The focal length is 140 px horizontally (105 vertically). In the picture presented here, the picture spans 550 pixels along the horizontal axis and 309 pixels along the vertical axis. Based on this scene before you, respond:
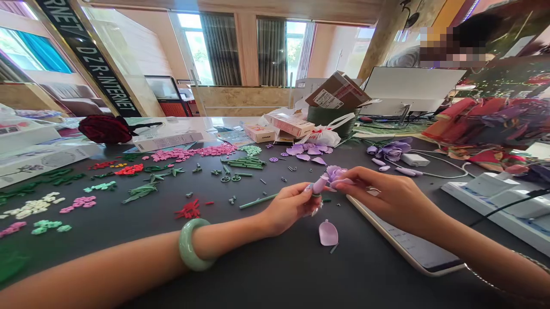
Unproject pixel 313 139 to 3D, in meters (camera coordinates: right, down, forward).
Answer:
(0.163, -0.086, 0.568)

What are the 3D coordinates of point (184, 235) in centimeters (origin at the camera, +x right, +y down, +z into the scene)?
(-10.7, 12.7, 16.1)

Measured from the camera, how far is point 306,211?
238mm

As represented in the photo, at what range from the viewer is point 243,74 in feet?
7.001

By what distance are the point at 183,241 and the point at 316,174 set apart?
0.322 metres

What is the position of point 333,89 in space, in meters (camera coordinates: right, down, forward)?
(0.256, -0.375, 0.580)

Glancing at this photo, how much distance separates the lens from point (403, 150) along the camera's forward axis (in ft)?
1.518

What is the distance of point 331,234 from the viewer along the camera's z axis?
21.7cm

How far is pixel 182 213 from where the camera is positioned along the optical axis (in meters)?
0.255

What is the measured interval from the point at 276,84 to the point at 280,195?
107.67 inches

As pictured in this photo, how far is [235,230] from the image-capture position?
17.9 cm

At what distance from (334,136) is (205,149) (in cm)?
51.6

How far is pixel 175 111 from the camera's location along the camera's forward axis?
341.8cm

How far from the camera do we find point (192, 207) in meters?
0.269

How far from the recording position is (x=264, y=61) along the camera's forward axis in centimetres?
212.6

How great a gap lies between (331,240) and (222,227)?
0.166 metres

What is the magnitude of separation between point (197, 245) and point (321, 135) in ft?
1.841

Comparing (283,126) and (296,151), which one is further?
(283,126)

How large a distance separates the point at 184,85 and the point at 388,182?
525.9cm
